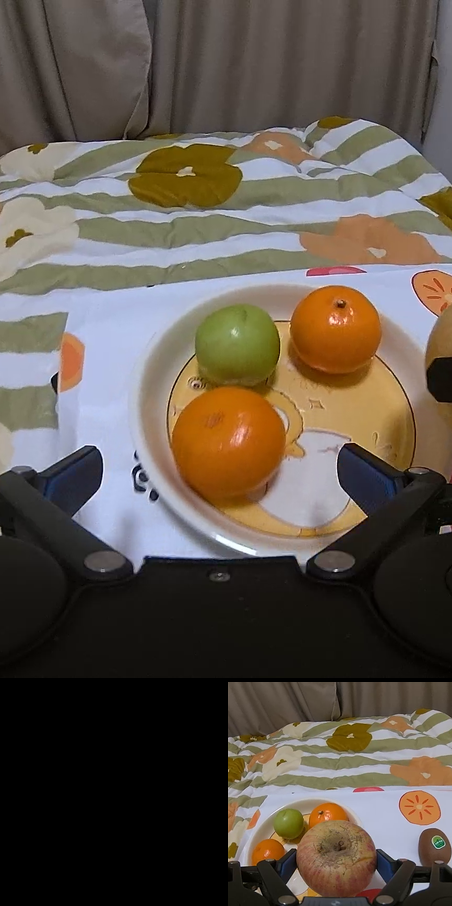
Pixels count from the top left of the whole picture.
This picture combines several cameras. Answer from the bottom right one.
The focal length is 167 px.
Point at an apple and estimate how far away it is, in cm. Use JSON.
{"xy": [336, 860], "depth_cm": 10.8}
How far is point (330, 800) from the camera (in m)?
0.291
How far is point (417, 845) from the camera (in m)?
0.238
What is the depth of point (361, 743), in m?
0.789
